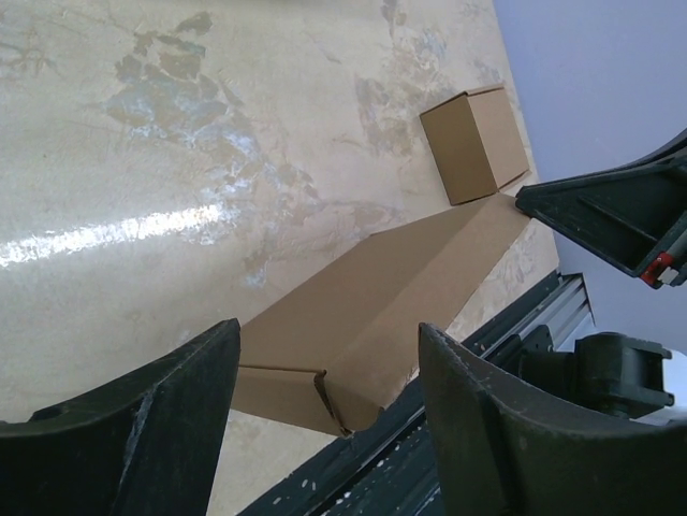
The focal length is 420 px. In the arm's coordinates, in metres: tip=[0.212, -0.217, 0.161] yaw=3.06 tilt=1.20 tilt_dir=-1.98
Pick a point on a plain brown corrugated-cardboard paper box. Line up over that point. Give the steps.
Plain brown corrugated-cardboard paper box: at (330, 354)
Spot straight below the gripper: (175, 343)
Error right in the picture ≈ 0.023 m
Error up in the picture ≈ -0.007 m
Picture right, in the arm's axes = (cos(yaw), sin(yaw)) = (cos(3.06), sin(3.06)) = (-0.997, 0.082)
Picture up, in the arm's axes = (-sin(yaw), cos(yaw)) = (-0.082, -0.997)
Move = error right * picture right + error up * picture up = 0.023 * (-0.997, 0.082) + (-0.007) * (-0.082, -0.997) = (-0.022, 0.009) m
Goal = tip + move = (0.212, -0.217) + (-0.022, 0.009) = (0.190, -0.208) m
Length of the move = sqrt((-0.022)^2 + 0.009^2) = 0.024 m
Already lined up (within 0.02 m)? 0.024 >= 0.02, so no
